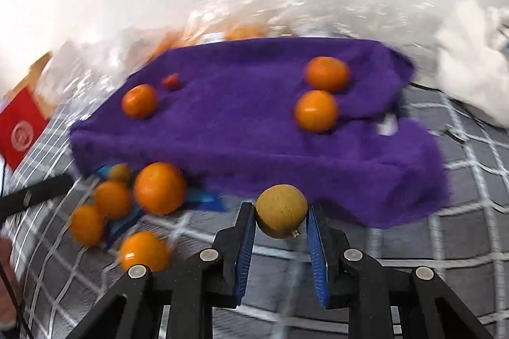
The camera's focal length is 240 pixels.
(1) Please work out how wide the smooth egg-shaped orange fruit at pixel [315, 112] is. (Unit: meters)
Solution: Something like 0.035 metres.
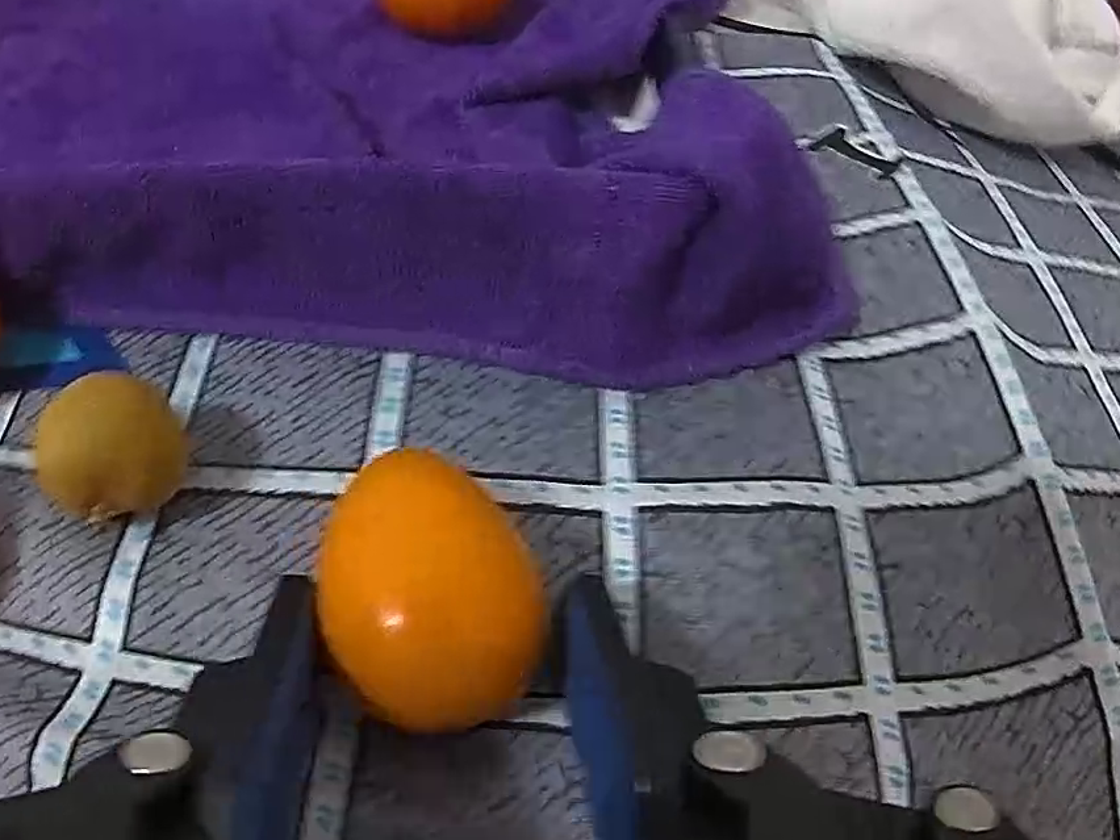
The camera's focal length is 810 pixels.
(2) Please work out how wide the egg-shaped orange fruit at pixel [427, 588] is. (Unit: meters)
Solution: Something like 0.031 metres.
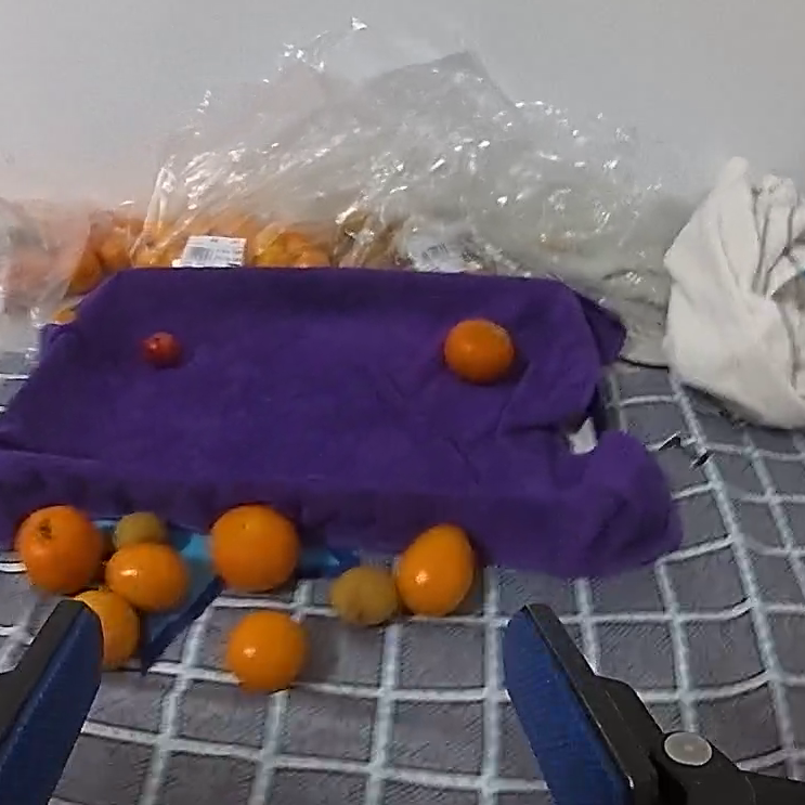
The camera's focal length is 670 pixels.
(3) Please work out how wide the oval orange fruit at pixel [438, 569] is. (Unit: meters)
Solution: Something like 0.036 metres.
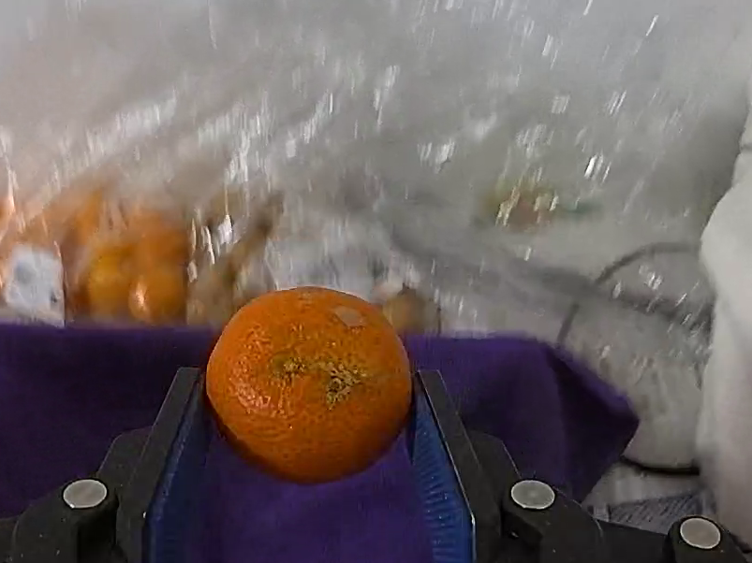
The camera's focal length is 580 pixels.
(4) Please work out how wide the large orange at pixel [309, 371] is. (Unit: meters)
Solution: Something like 0.040 metres.
